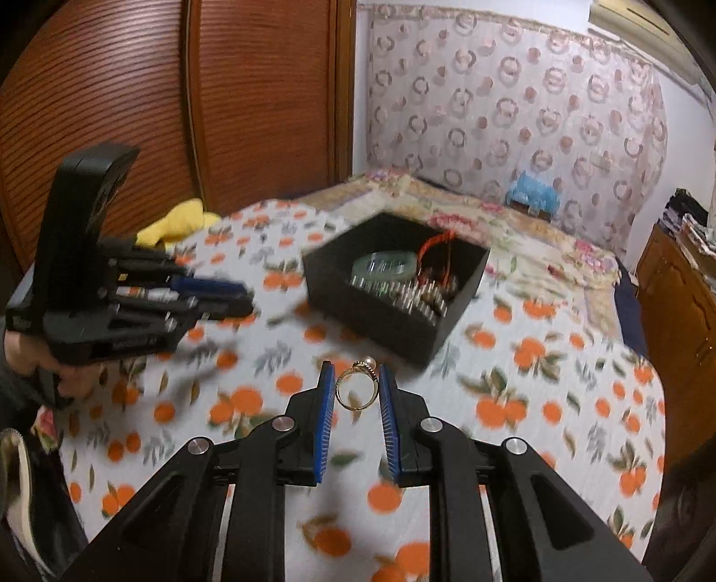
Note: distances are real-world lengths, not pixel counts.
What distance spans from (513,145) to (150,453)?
2176mm

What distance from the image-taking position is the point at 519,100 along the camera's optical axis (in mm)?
1308

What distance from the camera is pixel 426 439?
71 millimetres

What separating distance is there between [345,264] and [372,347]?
0.317ft

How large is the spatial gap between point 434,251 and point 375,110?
2.178m

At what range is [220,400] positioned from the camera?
0.185 metres

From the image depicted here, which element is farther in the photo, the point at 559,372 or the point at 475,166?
the point at 475,166

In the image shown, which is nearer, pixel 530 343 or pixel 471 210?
pixel 530 343

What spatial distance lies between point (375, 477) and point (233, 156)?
103.9cm

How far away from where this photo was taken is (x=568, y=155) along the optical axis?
4.302 ft

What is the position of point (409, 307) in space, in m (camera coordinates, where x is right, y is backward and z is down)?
(0.044, -0.233, 0.014)

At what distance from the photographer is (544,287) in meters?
0.756

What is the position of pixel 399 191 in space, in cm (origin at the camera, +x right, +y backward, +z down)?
(20.2, -129.3, -48.7)

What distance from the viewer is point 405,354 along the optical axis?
0.689 ft

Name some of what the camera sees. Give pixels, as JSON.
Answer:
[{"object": "gold ring", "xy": [356, 389]}]

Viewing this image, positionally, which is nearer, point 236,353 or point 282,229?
point 236,353

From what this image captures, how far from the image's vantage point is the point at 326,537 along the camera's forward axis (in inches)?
4.54

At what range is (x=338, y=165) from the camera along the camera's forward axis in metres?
1.376
